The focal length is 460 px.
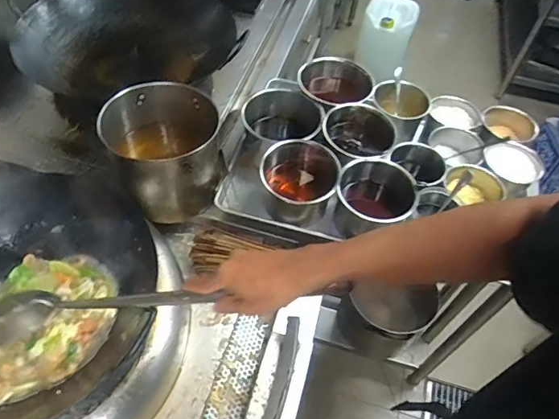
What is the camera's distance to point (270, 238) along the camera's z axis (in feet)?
3.207

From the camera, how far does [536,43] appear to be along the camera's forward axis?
212.4 cm

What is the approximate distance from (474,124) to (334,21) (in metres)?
1.791

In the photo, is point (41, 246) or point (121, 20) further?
point (121, 20)

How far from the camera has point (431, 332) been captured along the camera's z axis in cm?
142.6

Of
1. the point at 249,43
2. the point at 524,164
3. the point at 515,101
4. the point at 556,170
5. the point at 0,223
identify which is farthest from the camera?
the point at 515,101

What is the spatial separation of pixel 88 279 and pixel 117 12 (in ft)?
2.822

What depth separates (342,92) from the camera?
113.9 centimetres

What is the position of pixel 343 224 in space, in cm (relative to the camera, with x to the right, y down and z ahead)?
(12.3, 3.0, 89.3)

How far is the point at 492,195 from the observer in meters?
0.964

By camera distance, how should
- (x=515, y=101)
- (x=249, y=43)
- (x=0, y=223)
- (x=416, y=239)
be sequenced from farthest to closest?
1. (x=515, y=101)
2. (x=249, y=43)
3. (x=0, y=223)
4. (x=416, y=239)

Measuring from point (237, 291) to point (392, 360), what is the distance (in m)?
1.118

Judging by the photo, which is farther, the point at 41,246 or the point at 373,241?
the point at 41,246

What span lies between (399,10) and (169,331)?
197.4 cm

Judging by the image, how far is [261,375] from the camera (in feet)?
2.669

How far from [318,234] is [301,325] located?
7.13 inches

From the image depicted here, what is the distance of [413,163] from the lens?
3.239ft

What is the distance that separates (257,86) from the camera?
140.4 centimetres

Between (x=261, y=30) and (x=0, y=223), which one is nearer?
(x=0, y=223)

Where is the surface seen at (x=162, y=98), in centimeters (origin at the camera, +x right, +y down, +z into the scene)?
(-24.5, -23.2, 95.7)

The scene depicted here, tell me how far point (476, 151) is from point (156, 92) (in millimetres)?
691

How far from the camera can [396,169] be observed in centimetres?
90.2

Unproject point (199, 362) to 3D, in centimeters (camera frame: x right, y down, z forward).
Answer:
(-15.0, 28.6, 85.6)
